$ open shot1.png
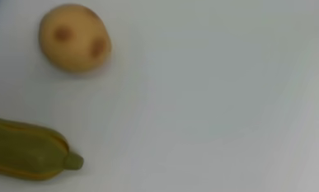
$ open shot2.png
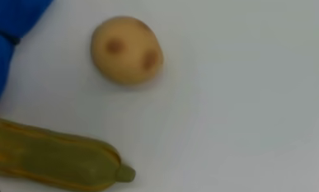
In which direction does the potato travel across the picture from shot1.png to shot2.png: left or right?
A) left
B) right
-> B
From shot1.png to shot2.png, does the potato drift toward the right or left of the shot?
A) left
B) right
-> B
